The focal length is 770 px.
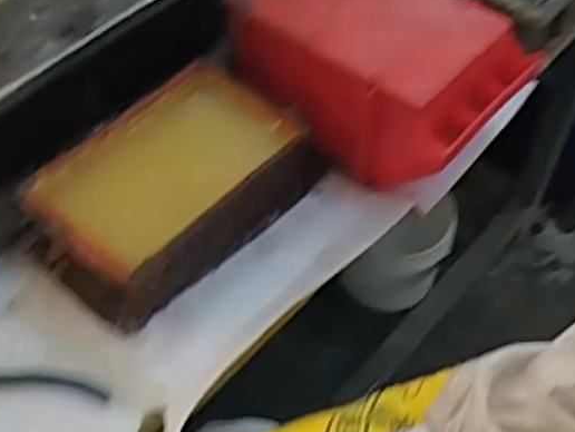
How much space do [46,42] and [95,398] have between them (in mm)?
316

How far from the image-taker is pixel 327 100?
0.621m

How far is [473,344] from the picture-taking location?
1.393m

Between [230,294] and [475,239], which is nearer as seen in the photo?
[230,294]

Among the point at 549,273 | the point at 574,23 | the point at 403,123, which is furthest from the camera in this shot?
the point at 549,273

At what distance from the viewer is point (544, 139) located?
1.369 m

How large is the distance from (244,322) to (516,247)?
1129 mm

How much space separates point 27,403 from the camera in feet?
1.783

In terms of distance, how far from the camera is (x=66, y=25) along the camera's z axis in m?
0.670

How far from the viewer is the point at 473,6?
633 millimetres

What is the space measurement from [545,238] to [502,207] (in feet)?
0.682

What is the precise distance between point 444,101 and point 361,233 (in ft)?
0.412

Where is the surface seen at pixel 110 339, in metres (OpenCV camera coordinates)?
(-0.130, 0.091, 0.574)

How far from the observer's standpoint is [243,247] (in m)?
0.618

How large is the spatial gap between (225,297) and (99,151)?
5.98 inches

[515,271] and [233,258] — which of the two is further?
[515,271]

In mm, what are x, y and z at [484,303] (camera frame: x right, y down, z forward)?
(385, 171, 1497)

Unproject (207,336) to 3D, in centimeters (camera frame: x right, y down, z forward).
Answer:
(-5.8, 8.8, 56.7)

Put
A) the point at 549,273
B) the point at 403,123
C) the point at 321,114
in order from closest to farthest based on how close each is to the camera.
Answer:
the point at 403,123, the point at 321,114, the point at 549,273

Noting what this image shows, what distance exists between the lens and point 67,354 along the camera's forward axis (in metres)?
0.563

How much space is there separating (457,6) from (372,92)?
0.138 m

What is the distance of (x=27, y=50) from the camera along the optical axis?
2.240 feet

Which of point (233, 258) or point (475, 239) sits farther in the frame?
point (475, 239)
